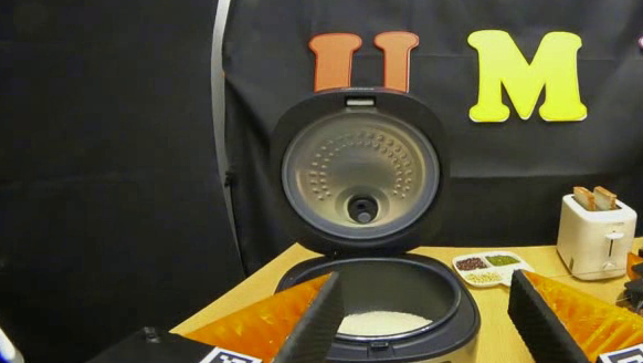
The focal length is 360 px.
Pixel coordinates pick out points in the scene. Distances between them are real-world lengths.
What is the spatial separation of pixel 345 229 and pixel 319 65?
653 mm

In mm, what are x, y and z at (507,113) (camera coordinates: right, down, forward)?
(485, -198, 816)

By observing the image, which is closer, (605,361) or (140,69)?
(605,361)

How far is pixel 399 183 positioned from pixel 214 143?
2.464ft

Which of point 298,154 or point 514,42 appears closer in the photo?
point 298,154

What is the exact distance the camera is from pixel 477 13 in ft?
2.564

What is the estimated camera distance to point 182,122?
942 millimetres

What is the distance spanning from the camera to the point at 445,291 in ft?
1.257

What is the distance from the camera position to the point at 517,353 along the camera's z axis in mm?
381

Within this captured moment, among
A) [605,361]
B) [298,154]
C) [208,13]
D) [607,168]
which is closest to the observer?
[605,361]

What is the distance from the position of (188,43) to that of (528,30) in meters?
0.965

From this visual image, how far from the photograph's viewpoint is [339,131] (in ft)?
1.355

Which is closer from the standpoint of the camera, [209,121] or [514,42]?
[514,42]

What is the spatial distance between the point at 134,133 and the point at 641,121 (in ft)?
4.433

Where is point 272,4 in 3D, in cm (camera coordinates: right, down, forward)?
(-18.9, -59.3, 96.6)

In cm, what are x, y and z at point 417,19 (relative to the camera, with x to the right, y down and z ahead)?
(24.0, -50.0, 84.2)

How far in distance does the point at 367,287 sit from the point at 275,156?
237 millimetres

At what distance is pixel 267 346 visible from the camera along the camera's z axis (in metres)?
0.101

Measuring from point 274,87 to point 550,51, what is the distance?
79.6cm

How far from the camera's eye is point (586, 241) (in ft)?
1.636

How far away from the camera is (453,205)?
2.927 ft

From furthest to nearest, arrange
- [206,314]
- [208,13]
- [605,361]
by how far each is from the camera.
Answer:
[208,13]
[206,314]
[605,361]

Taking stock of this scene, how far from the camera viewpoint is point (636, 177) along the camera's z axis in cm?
67.1
